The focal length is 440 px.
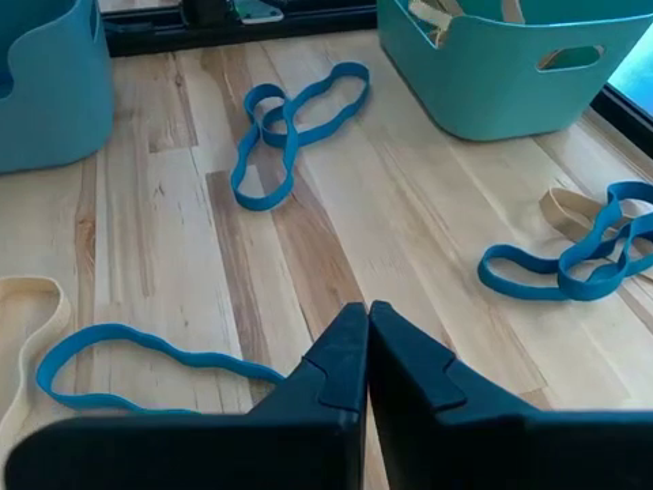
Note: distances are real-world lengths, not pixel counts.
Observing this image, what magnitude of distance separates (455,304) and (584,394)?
0.306ft

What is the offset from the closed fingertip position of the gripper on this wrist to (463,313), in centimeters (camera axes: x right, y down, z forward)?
(8.2, 2.8, 19.1)

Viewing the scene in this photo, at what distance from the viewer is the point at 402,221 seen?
35.1 centimetres

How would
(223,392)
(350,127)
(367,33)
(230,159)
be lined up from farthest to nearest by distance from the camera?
(367,33) → (350,127) → (230,159) → (223,392)

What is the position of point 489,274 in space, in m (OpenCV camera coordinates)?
(0.115, 0.021, 0.310)

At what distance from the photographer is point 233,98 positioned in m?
0.452

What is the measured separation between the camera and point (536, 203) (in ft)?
1.213

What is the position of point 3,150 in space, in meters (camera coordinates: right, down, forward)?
(-0.251, -0.074, 0.342)

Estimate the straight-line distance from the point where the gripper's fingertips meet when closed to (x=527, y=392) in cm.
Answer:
20.5

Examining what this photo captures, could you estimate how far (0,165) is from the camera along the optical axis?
354mm

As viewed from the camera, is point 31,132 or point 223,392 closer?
point 223,392

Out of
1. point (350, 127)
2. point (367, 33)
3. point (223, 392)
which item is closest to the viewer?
point (223, 392)

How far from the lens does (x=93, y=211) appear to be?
1.135 ft

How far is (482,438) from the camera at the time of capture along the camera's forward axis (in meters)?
0.044

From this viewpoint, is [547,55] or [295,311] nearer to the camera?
[295,311]

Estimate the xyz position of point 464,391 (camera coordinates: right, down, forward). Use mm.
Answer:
(20, 21, 63)

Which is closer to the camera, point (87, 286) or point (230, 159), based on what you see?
point (87, 286)

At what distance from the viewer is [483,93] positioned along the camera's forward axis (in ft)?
1.201

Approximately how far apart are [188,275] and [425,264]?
170 millimetres

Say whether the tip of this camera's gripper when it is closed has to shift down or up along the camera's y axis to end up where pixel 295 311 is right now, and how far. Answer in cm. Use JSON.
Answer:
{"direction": "down", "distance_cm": 2.6}

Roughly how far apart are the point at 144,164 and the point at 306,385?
1.199ft

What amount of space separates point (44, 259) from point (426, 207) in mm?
290

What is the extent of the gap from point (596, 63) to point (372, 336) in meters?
0.382

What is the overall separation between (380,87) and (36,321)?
0.378 metres

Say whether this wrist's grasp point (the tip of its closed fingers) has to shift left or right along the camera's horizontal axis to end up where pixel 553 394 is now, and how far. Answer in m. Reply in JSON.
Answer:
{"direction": "right", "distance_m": 0.126}

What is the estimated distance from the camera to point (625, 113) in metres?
0.431

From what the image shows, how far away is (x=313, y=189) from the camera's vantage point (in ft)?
1.212
